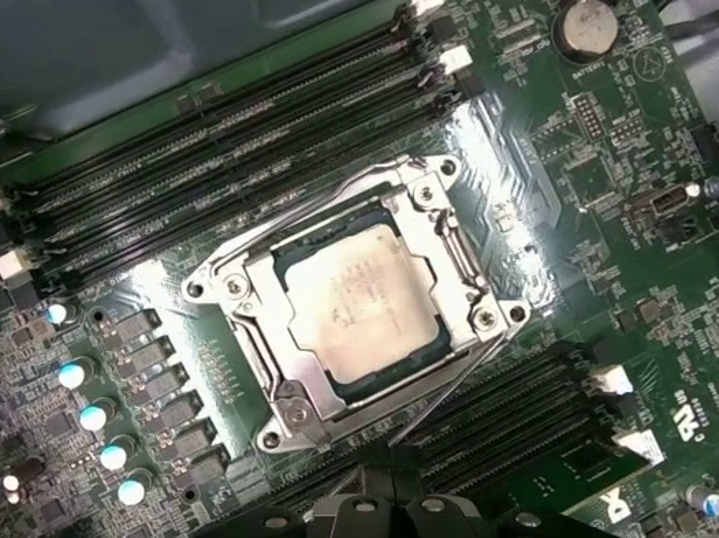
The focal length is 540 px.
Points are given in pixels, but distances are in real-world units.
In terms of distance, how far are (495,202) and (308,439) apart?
0.104 metres

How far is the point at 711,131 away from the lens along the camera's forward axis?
0.637 feet

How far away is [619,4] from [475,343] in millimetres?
134

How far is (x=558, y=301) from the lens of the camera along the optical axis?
0.193 meters

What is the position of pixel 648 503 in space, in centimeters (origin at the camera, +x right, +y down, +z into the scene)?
(10.6, 8.6, 19.7)

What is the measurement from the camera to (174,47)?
0.528ft

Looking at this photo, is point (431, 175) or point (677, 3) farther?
point (677, 3)

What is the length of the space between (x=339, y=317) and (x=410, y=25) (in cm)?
9.9

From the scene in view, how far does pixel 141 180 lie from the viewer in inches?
6.95

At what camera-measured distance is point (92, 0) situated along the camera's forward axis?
12.6 cm

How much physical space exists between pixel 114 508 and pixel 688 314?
213 mm

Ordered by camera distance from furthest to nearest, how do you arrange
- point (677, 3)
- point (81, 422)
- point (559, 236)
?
1. point (677, 3)
2. point (559, 236)
3. point (81, 422)

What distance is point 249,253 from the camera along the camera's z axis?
0.179m

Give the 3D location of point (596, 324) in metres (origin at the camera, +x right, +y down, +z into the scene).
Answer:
(0.085, 0.020, 0.194)

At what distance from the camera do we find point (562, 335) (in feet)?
0.634

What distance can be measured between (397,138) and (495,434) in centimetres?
10.9

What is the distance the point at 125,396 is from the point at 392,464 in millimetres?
94

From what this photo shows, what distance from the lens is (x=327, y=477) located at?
0.183 meters

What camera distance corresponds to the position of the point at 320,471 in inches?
7.22

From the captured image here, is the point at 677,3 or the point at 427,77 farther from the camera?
the point at 677,3

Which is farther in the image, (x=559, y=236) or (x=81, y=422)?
(x=559, y=236)

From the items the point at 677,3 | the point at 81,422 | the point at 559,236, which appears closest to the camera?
the point at 81,422

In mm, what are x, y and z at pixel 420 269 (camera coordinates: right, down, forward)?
(20, 0, 181)
